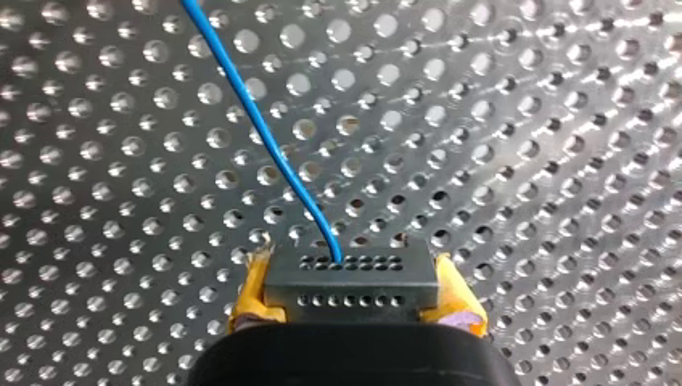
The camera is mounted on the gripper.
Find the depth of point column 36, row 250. 24.5cm
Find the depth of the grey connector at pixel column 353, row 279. 11.6cm
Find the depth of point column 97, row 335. 26.2cm
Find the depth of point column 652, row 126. 21.7cm
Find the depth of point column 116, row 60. 21.4cm
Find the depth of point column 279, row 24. 20.7cm
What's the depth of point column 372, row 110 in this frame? 21.7cm
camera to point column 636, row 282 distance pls 24.4cm
